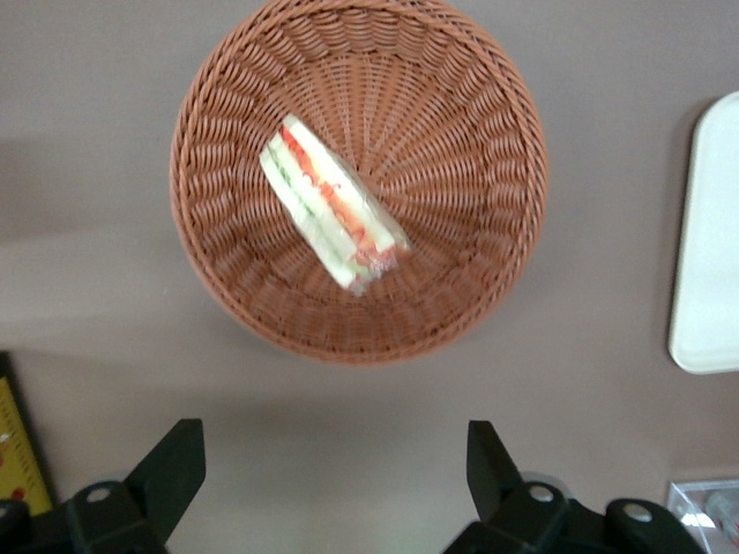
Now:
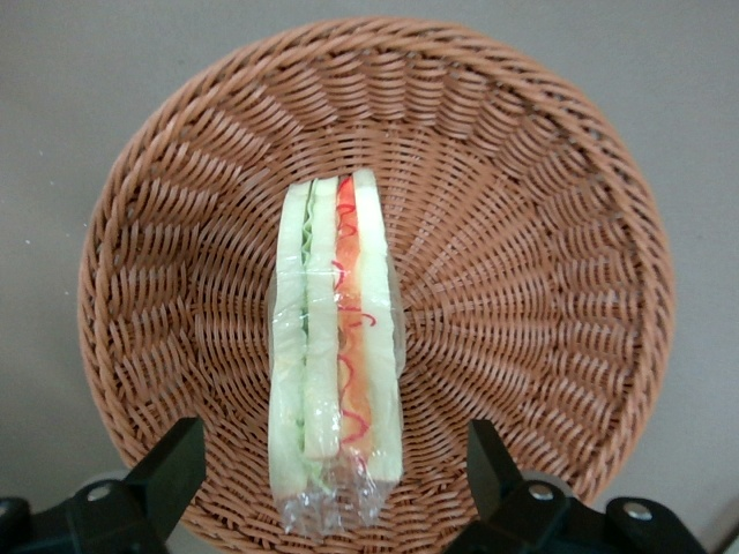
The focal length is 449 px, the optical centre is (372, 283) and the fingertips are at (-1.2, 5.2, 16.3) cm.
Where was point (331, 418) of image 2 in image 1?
[347, 240]
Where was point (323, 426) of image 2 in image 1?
[346, 245]
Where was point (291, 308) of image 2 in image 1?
[298, 208]
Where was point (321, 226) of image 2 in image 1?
[287, 162]
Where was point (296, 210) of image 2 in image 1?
[269, 165]
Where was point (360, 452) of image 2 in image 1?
[367, 243]
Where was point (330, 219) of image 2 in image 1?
[289, 155]
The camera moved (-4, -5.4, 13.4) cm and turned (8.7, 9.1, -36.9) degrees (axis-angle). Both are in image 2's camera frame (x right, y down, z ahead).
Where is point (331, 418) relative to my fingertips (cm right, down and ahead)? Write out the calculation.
In image 1: (347, 240)
Lens distortion: small
With the camera's turn undone = (347, 240) rotated by (-8.7, -9.1, 36.9) degrees = (289, 275)
Shift in y = 275 - 418 = -143 px
Pixels from centre = 275 - 283 = -8 px
Depth = (focal length · move down - pixels from centre · move ahead) / shift = (449 · (-5.4) - (-8) · 13.4) / (-143) = (-2424.6 - (-107.2)) / (-143) = -2317.4 / (-143) = 16.2 cm
Right of the camera = (x - centre x) · depth / focal length = (331 - 372) · 16.2 / 449 = -1.5 cm
Down from the camera = (y - centre y) · depth / focal length = (418 - 283) · 16.2 / 449 = 4.9 cm
Offset = (right, down, depth) - fingertips = (-1.5, 4.9, 16.2) - (-1.2, 5.2, 16.3) = (-0.3, -0.3, -0.1) cm
Would the fingertips close on that exact spot? yes
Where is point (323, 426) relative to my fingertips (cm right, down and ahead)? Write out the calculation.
In image 1: (346, 245)
Lens distortion: small
With the camera's turn undone = (346, 245) rotated by (-8.7, -9.1, 36.9) degrees = (286, 278)
Shift in y = 278 - 426 = -148 px
Pixels from centre = 278 - 283 = -5 px
Depth = (focal length · move down - pixels from centre · move ahead) / shift = (449 · (-5.4) - (-5) · 13.4) / (-148) = (-2424.6 - (-67)) / (-148) = -2357.6 / (-148) = 15.9 cm
Right of the camera = (x - centre x) · depth / focal length = (323 - 372) · 15.9 / 449 = -1.7 cm
Down from the camera = (y - centre y) · depth / focal length = (426 - 283) · 15.9 / 449 = 5.1 cm
Offset = (right, down, depth) - fingertips = (-1.7, 5.1, 15.9) - (-1.2, 5.2, 16.3) = (-0.5, -0.1, -0.4) cm
Would the fingertips close on that exact spot? yes
